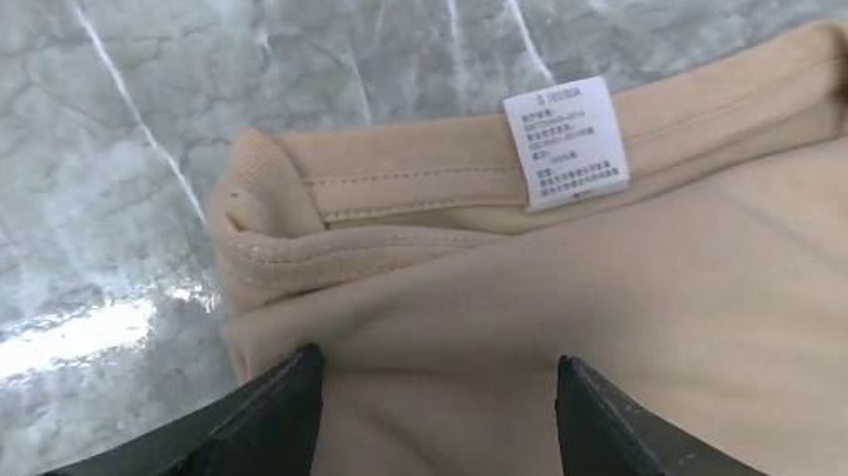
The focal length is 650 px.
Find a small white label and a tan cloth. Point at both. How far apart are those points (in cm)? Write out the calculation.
Small white label: at (567, 132), depth ~ 17.0 cm
Tan cloth: at (785, 287), depth ~ 17.7 cm
Offset across the image ~ 7.3 cm
Depth offset = 17.7 - 17.0 = 0.7 cm
Total distance = sqrt(offset across the image**2 + depth offset**2) = sqrt(7.3**2 + 0.7**2) = 7.3 cm
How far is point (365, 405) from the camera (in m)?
0.157
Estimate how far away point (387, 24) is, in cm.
16.5
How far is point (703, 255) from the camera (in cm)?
16.9
